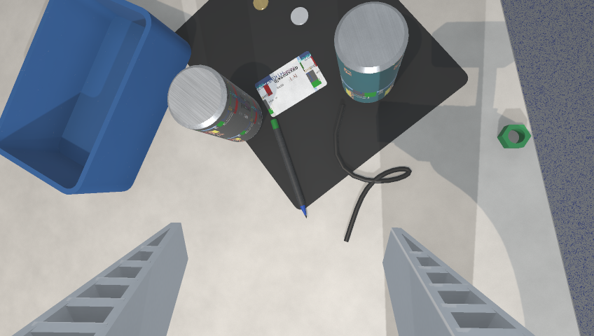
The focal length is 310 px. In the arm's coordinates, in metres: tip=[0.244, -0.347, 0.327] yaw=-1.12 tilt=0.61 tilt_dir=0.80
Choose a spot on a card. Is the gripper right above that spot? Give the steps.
Card: at (291, 84)
Going straight down, the gripper lands at: (343, 194)
Gap right in the picture ≈ -0.073 m
Gap up in the picture ≈ 0.144 m
Picture right, in the arm's axes = (cos(yaw), sin(yaw)) = (cos(-1.12), sin(-1.12)) = (0.436, -0.900)
Picture up, in the arm's axes = (-sin(yaw), cos(yaw)) = (0.900, 0.436)
Move = gap right · picture right + gap up · picture up = -0.073 · (0.436, -0.900) + 0.144 · (0.900, 0.436) = (0.098, 0.128) m
New position = tip + move = (0.244, -0.347) + (0.098, 0.128) = (0.342, -0.219) m
Distance to move = √(0.098² + 0.128²) = 0.161 m
Lined up (within 0.02 m)? 0.161 ≥ 0.02, so no
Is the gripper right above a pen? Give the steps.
Pen: at (289, 166)
Going straight down, the gripper lands at: (343, 194)
Gap right in the picture ≈ -0.070 m
Gap up in the picture ≈ 0.034 m
Picture right, in the arm's axes = (cos(yaw), sin(yaw)) = (cos(-1.12), sin(-1.12)) = (0.436, -0.900)
Picture up, in the arm's axes = (-sin(yaw), cos(yaw)) = (0.900, 0.436)
Move = gap right · picture right + gap up · picture up = -0.070 · (0.436, -0.900) + 0.034 · (0.900, 0.436) = (0.000, 0.078) m
New position = tip + move = (0.244, -0.347) + (0.000, 0.078) = (0.244, -0.269) m
Distance to move = √(0.000² + 0.078²) = 0.078 m
Lined up (within 0.02 m)? 0.078 ≥ 0.02, so no
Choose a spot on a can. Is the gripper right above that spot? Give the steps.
Can: at (370, 49)
Going straight down, the gripper lands at: (343, 194)
Gap right in the picture ≈ 0.028 m
Gap up in the picture ≈ 0.136 m
Picture right, in the arm's axes = (cos(yaw), sin(yaw)) = (cos(-1.12), sin(-1.12)) = (0.436, -0.900)
Picture up, in the arm's axes = (-sin(yaw), cos(yaw)) = (0.900, 0.436)
Move = gap right · picture right + gap up · picture up = 0.028 · (0.436, -0.900) + 0.136 · (0.900, 0.436) = (0.135, 0.034) m
New position = tip + move = (0.244, -0.347) + (0.135, 0.034) = (0.379, -0.313) m
Distance to move = √(0.135² + 0.034²) = 0.139 m
Lined up (within 0.02 m)? 0.139 ≥ 0.02, so no
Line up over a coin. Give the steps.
Coin: at (299, 16)
Going straight down, the gripper lands at: (343, 194)
Gap right in the picture ≈ -0.064 m
Gap up in the picture ≈ 0.235 m
Picture right, in the arm's axes = (cos(yaw), sin(yaw)) = (cos(-1.12), sin(-1.12)) = (0.436, -0.900)
Picture up, in the arm's axes = (-sin(yaw), cos(yaw)) = (0.900, 0.436)
Move = gap right · picture right + gap up · picture up = -0.064 · (0.436, -0.900) + 0.235 · (0.900, 0.436) = (0.184, 0.160) m
New position = tip + move = (0.244, -0.347) + (0.184, 0.160) = (0.428, -0.187) m
Distance to move = √(0.184² + 0.160²) = 0.244 m
Lined up to begin with (within 0.02 m)? 0.244 ≥ 0.02, so no
